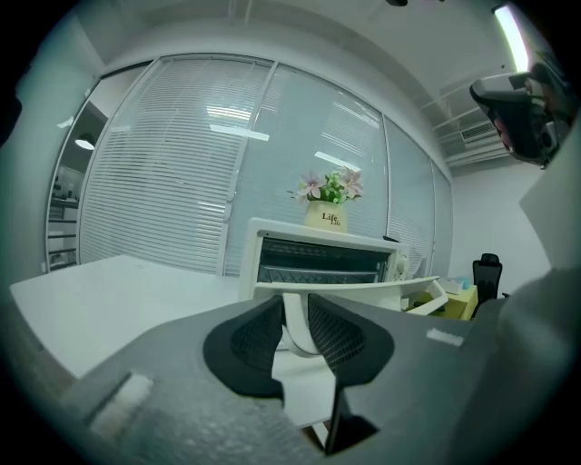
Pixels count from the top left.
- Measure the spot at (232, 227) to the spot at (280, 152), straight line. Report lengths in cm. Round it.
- 48 cm or so.
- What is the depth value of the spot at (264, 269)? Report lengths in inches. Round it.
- Somewhere near 10 in.
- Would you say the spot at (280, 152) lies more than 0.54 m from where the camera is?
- Yes.
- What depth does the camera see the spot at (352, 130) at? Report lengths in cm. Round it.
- The camera is 85 cm from the spot at (352, 130).
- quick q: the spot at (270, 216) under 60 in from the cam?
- Yes.
